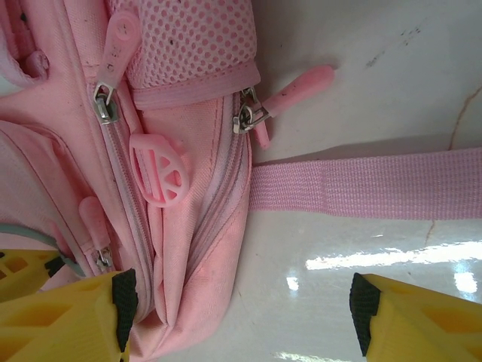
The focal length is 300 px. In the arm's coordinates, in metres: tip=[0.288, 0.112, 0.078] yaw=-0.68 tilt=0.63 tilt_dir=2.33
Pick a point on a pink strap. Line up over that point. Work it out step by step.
Pink strap: pixel (424, 186)
Going straight down, the gripper lands at: (324, 209)
Offset right in the picture ~ 0.038 m
Offset up in the picture ~ 0.021 m
Picture right, in the arm's axes = (cos(yaw), sin(yaw)) = (cos(-0.68), sin(-0.68)) = (0.778, -0.629)
Picture up, in the arm's axes = (-sin(yaw), cos(yaw)) = (0.629, 0.778)
Move = offset right * picture right + offset up * picture up = 0.038 * (0.778, -0.629) + 0.021 * (0.629, 0.778) = (0.043, -0.008) m
Goal = tip + move = (0.288, 0.112) + (0.043, -0.008) = (0.331, 0.104) m
Distance to move = sqrt(0.043**2 + (-0.008)**2) = 0.044 m
Lined up before moving (within 0.02 m)? 0.044 >= 0.02, so no
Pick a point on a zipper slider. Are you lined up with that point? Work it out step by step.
Zipper slider: pixel (123, 37)
Going straight down, the gripper lands at: (324, 209)
Offset right in the picture ~ -0.070 m
Offset up in the picture ~ 0.075 m
Picture right, in the arm's axes = (cos(yaw), sin(yaw)) = (cos(-0.68), sin(-0.68)) = (0.778, -0.629)
Picture up, in the arm's axes = (-sin(yaw), cos(yaw)) = (0.629, 0.778)
Move = offset right * picture right + offset up * picture up = -0.070 * (0.778, -0.629) + 0.075 * (0.629, 0.778) = (-0.007, 0.102) m
Goal = tip + move = (0.288, 0.112) + (-0.007, 0.102) = (0.281, 0.214) m
Distance to move = sqrt((-0.007)**2 + 0.102**2) = 0.102 m
Lined up (within 0.02 m)? 0.102 >= 0.02, so no
